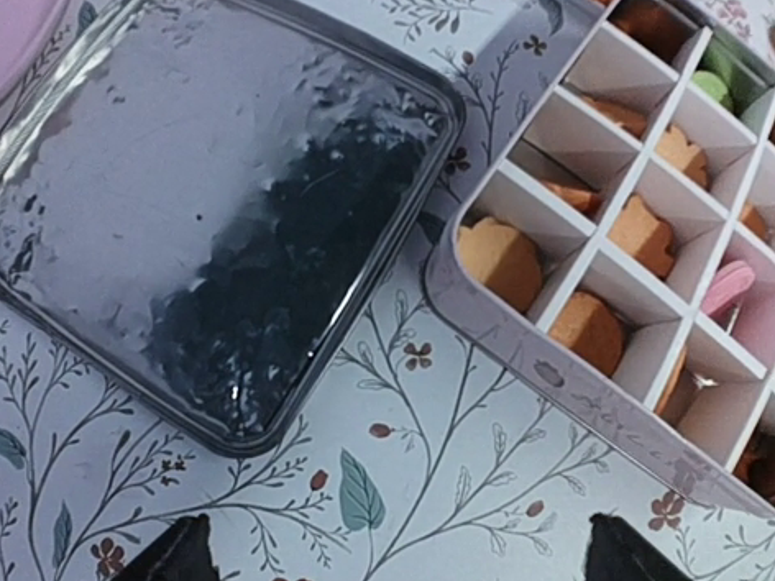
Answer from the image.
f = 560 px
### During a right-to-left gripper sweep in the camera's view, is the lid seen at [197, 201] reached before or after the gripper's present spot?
after

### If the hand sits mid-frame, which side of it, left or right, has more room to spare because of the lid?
right

